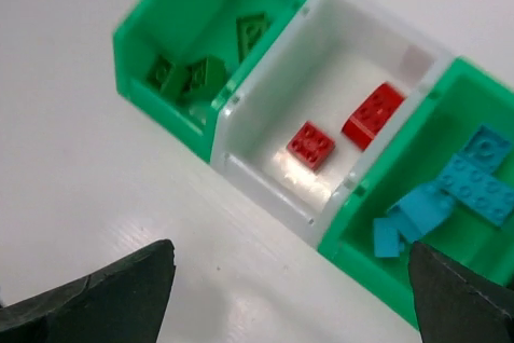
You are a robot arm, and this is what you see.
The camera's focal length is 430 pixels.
**Splitting the photo down the middle, which half would be safe to throw away if the part of the green bin at [366, 257] is needed, left or right?**
left

**Looking at this photo directly, which side of the picture is the green bin at [366, 257] on, right or left?**
right

